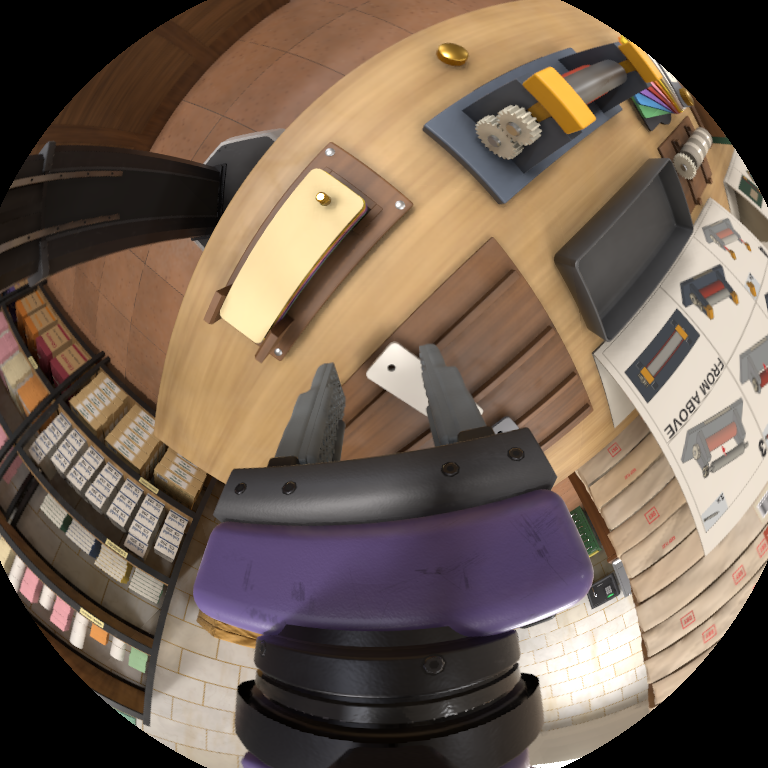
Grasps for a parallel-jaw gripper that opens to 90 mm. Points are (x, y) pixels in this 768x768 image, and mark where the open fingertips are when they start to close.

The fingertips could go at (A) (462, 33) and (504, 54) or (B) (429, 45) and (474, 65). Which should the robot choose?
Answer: B

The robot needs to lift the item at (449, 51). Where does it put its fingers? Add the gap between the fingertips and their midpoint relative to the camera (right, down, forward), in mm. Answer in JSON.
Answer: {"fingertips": [[422, 48], [477, 67]], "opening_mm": 47, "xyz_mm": [54, -263, 72]}

